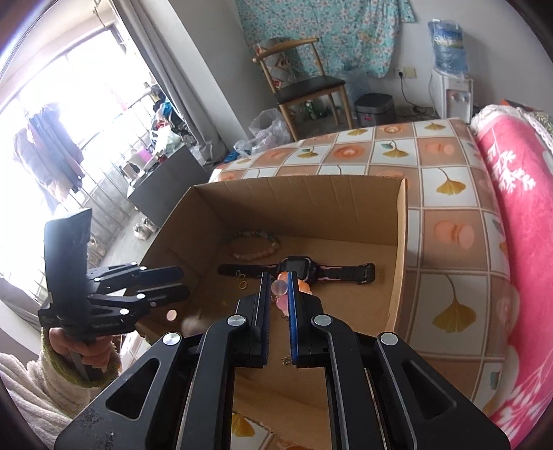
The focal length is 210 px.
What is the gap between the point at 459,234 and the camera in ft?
0.666

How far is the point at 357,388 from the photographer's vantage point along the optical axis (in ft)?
0.148

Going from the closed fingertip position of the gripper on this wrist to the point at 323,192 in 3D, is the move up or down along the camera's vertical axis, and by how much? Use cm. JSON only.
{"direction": "up", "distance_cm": 7.4}

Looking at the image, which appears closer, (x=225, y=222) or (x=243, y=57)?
(x=225, y=222)

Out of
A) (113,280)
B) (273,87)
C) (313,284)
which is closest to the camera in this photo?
(113,280)

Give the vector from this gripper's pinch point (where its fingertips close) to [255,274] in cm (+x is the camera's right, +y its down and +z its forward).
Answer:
(-3.9, 3.0, 16.3)

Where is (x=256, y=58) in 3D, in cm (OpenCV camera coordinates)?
(-15.8, -103.8, 99.9)

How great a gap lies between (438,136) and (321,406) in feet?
1.613

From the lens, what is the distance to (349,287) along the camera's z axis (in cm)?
23.5

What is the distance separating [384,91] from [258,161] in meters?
1.456

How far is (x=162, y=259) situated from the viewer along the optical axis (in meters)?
0.269

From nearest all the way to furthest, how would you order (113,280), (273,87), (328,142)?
(113,280) → (328,142) → (273,87)

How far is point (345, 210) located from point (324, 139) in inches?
12.80

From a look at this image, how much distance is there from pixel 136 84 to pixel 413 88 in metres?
2.886

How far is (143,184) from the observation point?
1.160 m

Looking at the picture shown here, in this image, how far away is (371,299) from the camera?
0.705ft

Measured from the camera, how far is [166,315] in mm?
268

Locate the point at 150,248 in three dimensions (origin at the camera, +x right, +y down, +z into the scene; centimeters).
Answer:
(-18.2, 2.9, 25.1)

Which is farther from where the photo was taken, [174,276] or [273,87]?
[273,87]

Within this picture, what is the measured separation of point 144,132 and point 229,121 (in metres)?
1.397

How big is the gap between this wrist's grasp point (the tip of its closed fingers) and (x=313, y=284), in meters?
0.136

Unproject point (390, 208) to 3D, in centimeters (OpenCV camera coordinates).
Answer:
(11.0, -1.9, 19.7)

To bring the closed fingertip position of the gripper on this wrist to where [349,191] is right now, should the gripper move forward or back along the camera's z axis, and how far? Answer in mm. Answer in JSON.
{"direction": "forward", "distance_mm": 77}

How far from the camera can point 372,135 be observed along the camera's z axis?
41.4 centimetres

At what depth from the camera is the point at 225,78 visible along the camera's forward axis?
1248 millimetres

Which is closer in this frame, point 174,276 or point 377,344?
point 377,344

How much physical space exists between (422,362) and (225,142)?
1890 mm
